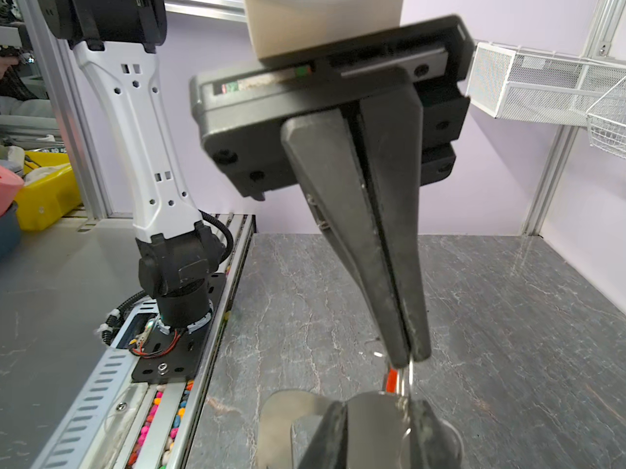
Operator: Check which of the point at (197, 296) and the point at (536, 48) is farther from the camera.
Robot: The point at (536, 48)
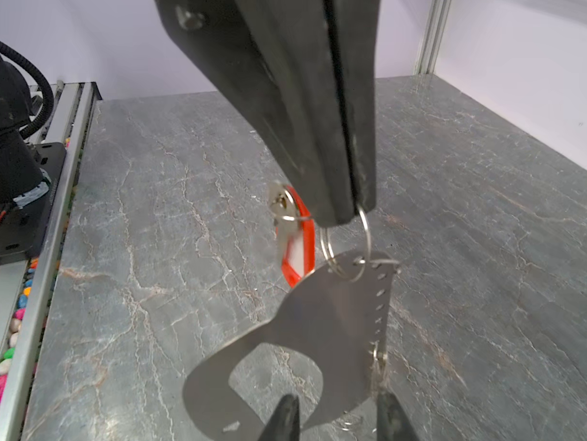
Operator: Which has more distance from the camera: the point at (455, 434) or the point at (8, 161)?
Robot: The point at (8, 161)
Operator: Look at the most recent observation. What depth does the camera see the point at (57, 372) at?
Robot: Around 26.3 cm
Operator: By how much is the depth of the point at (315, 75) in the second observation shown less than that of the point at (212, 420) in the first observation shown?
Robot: 33.4 cm
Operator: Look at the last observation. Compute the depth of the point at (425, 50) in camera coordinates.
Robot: Around 76.3 cm
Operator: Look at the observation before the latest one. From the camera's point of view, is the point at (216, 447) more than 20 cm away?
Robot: Yes
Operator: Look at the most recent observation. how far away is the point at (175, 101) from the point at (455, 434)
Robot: Around 60.3 cm
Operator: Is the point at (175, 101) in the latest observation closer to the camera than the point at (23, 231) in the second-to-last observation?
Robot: Yes
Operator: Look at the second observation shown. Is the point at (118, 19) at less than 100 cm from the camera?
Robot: Yes
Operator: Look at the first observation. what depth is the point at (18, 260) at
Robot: Around 65.2 cm
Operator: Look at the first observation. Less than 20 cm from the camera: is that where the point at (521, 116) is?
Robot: No
